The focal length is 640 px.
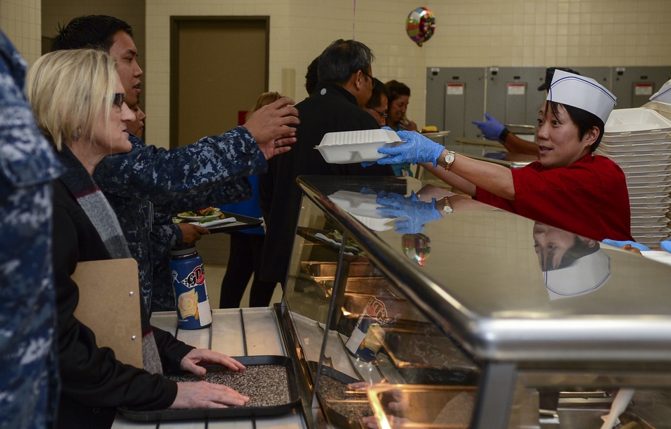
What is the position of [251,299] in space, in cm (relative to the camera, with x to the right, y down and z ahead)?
(-48, 48, 364)

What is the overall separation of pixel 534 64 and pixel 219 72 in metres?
3.46

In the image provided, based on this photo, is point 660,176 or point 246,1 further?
point 246,1

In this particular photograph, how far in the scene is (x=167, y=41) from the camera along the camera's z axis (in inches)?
271

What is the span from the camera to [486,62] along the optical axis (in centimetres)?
714

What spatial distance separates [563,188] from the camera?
1987 millimetres

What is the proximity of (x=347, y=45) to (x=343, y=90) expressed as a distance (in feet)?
0.77

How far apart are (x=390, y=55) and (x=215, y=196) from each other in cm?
545

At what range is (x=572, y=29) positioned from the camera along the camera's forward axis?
22.9 ft

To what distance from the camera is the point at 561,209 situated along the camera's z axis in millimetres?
2012

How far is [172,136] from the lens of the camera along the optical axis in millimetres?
7062

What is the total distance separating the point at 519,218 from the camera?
50.1 inches

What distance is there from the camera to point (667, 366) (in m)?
0.60

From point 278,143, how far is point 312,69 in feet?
6.30

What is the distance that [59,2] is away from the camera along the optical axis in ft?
25.5

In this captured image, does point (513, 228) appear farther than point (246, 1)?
No

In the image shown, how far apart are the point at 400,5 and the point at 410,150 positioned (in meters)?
5.50

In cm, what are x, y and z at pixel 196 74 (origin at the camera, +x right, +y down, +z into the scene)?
(-154, -155, 714)

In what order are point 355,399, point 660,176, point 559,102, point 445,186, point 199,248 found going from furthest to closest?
point 199,248
point 445,186
point 660,176
point 559,102
point 355,399

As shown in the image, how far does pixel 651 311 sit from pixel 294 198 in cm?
236

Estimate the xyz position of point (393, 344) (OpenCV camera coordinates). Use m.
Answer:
(0.12, 0.27, 1.31)

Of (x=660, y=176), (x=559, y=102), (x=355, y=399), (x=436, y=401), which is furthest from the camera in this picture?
(x=660, y=176)

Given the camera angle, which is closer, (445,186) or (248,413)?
(248,413)
